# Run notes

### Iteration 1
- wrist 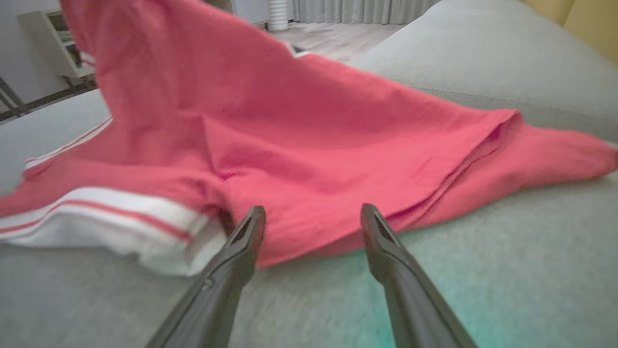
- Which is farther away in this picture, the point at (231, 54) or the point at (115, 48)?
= point at (115, 48)
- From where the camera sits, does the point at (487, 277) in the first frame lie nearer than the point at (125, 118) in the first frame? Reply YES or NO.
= YES

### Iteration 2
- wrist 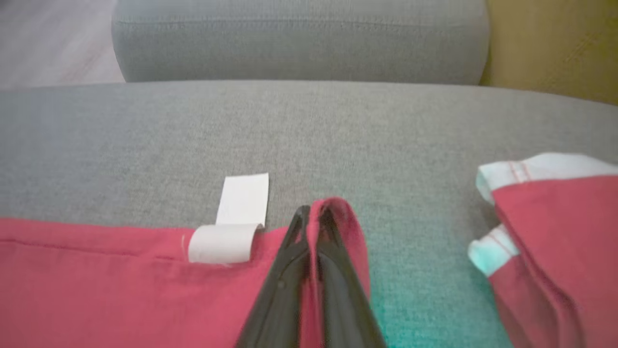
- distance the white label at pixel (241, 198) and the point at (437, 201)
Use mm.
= 103
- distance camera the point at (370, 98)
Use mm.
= 176
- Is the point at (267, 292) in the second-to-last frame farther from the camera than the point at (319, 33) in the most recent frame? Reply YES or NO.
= NO
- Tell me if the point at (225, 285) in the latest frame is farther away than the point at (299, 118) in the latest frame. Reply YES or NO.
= NO
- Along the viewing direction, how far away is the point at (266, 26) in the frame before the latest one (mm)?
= 2697
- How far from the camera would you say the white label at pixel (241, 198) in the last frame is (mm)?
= 127
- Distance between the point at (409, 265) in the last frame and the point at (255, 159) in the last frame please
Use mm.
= 101
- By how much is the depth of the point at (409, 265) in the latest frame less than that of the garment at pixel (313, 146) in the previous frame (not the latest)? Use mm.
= 64
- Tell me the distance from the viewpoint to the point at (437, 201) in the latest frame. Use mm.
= 124
